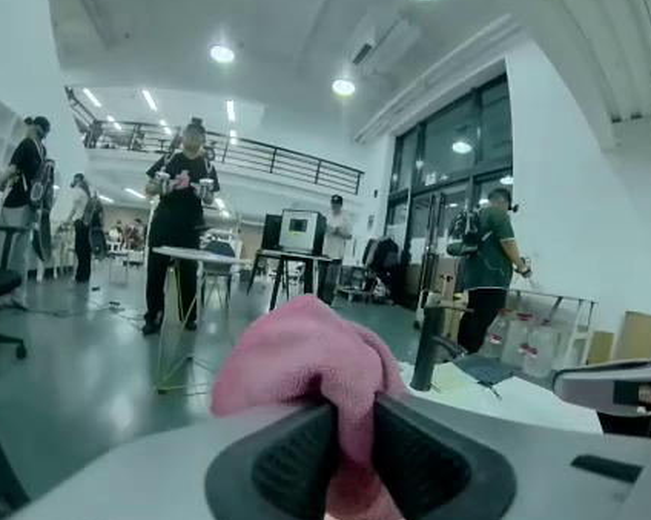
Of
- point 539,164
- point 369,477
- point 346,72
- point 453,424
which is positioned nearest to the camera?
point 453,424

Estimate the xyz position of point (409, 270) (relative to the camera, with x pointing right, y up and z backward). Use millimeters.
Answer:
(1662, -202, -4451)

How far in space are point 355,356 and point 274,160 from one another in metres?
5.894

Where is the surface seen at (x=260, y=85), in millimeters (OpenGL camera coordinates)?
(-1534, 3956, -4637)

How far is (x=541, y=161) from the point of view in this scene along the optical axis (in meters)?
2.070

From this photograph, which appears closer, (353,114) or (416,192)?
(416,192)

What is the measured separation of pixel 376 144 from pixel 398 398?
660.0cm

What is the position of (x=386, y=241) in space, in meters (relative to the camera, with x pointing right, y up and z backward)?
(1.238, 0.391, -4.688)

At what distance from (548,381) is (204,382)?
263.1 cm

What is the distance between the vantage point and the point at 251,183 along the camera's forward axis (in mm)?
5186

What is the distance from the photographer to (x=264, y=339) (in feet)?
0.352

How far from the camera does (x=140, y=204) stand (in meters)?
4.237

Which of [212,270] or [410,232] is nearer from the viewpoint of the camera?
[212,270]

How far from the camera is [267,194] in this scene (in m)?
5.313

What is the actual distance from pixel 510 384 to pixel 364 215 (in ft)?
18.468

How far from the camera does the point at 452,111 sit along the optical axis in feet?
12.732

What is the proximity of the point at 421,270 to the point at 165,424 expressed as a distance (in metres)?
4.102

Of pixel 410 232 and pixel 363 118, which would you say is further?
pixel 363 118

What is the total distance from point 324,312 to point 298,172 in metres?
5.871

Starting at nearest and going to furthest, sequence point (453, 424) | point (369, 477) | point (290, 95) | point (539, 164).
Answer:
point (453, 424)
point (369, 477)
point (539, 164)
point (290, 95)

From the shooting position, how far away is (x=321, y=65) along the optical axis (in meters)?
4.134

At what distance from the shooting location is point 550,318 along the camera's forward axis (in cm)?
160.5

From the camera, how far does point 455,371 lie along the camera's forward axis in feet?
1.530
